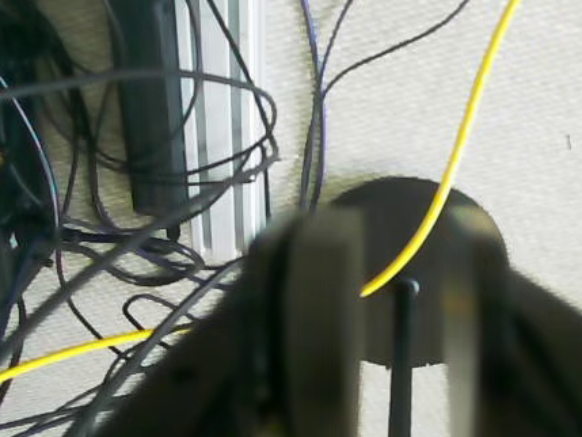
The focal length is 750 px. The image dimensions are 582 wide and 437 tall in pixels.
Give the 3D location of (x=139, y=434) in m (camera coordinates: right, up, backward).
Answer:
(-0.015, -0.022, -0.076)

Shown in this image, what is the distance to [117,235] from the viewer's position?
73.8 cm

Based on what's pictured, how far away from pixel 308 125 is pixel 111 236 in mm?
216

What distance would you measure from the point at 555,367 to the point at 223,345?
3.9 cm

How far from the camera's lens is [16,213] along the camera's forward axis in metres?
0.70

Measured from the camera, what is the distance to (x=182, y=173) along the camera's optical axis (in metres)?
0.68

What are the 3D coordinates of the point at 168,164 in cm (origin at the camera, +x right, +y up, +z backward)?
(-10.3, 4.4, -68.2)

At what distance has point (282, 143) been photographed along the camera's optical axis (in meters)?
0.70

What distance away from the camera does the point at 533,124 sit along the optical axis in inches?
25.83

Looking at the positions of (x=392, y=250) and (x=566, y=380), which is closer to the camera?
(x=566, y=380)

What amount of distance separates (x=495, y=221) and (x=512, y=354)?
652 mm

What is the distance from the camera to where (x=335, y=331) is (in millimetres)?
93

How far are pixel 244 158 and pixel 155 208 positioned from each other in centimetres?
9.9

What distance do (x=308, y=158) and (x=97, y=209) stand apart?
210 mm

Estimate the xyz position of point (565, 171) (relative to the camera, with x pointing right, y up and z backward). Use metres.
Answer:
(0.257, 0.044, -0.674)

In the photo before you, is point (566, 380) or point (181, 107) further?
point (181, 107)

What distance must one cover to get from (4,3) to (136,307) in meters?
0.31

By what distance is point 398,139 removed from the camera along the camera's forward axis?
0.68 metres

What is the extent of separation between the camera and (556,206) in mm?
694

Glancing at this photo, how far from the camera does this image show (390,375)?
2.716ft
